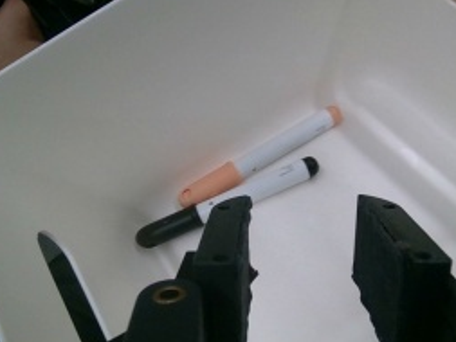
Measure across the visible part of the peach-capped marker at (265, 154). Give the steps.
Actual size ≈ 13.2 cm
Opposite edges: (180, 202), (339, 113)
Size in pixels = √((339 - 180)² + (202 - 113)²) = 182 px
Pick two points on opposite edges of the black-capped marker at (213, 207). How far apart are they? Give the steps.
Actual size ≈ 13.2 cm
Opposite edges: (137, 241), (315, 163)
Size in pixels = √((315 - 137)² + (241 - 163)²) = 194 px
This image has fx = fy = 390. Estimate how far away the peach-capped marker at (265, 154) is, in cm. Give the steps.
Depth = focal length · actual size / size in pixels = 390 · 13.2 / 182 = 28.3 cm
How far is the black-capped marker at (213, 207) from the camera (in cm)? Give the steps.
Depth = focal length · actual size / size in pixels = 390 · 13.2 / 194 = 26.5 cm
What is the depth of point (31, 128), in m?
0.176
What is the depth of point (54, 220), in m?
0.203
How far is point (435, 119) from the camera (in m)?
0.268
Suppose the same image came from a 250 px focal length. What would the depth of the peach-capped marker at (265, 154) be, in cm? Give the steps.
Depth = focal length · actual size / size in pixels = 250 · 13.2 / 182 = 18.1 cm
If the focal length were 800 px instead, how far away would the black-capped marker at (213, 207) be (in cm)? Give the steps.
Depth = focal length · actual size / size in pixels = 800 · 13.2 / 194 = 54.4 cm
